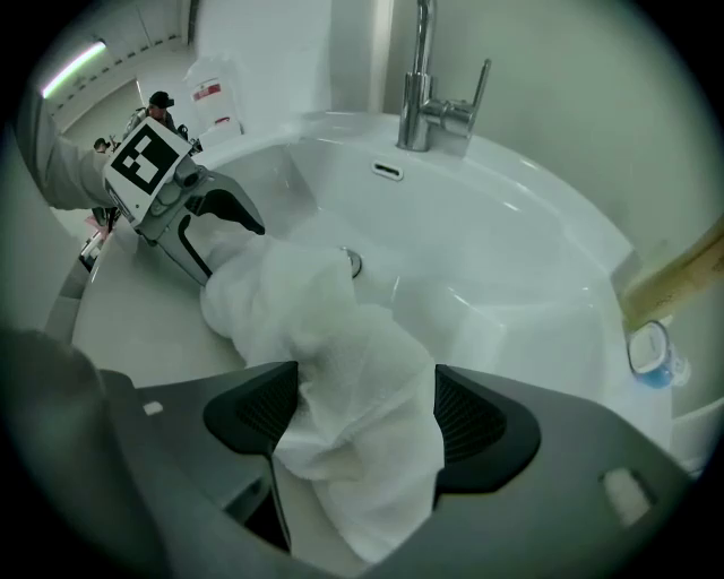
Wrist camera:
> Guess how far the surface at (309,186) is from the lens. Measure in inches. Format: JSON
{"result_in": 12.5}
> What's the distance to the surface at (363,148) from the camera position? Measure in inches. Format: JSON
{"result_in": 8.6}
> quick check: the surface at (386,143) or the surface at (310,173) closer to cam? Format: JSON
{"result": "surface at (386,143)"}
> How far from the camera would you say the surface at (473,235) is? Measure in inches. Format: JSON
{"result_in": 7.2}
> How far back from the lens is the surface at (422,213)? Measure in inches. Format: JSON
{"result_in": 8.2}
